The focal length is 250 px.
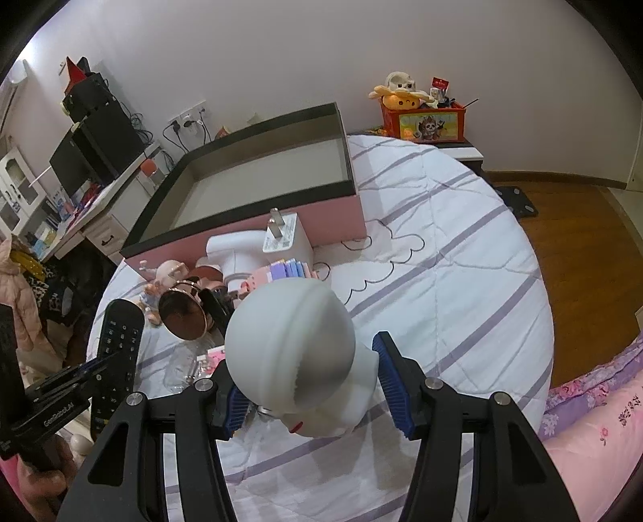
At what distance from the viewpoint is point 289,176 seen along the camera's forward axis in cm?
30.4

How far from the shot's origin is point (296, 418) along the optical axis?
0.082m

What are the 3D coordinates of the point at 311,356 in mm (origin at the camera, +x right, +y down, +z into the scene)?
(-1, 22, 64)

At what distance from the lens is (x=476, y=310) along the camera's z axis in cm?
14.7

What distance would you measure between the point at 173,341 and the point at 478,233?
0.297 meters

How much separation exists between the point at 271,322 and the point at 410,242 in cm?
16.3

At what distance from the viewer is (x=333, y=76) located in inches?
32.28

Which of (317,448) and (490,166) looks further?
(490,166)

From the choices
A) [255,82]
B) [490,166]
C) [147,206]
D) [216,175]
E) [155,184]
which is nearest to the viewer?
[147,206]

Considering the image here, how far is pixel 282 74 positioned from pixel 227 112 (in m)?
0.322

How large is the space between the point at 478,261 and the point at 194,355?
9.72 inches

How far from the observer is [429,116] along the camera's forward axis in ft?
2.417

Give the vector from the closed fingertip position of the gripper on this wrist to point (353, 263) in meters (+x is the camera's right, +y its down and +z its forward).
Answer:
(0.029, -0.046, 0.071)

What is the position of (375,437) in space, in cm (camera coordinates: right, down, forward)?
(3.4, 9.5, 12.1)

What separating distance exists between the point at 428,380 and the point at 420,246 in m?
0.138

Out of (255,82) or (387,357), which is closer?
(387,357)

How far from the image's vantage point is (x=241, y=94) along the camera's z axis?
877mm

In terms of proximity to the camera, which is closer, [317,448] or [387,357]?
[387,357]

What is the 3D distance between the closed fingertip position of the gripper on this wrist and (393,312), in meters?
0.064

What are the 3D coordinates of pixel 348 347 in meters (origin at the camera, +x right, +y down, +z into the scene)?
(0.010, 0.023, 0.077)

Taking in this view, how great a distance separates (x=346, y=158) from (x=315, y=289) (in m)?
0.181

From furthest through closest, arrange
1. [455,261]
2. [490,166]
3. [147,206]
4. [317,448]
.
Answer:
[490,166]
[147,206]
[455,261]
[317,448]

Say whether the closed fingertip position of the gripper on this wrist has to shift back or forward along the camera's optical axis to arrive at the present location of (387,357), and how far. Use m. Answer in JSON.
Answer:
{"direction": "back", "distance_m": 0.035}

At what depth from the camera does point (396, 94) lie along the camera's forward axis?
2.216 ft

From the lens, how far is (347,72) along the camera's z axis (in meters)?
0.797

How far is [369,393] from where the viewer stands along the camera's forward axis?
3.74 inches

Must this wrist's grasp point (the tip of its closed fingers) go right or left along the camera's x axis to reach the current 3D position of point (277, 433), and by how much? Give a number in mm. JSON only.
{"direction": "left", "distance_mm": 26}
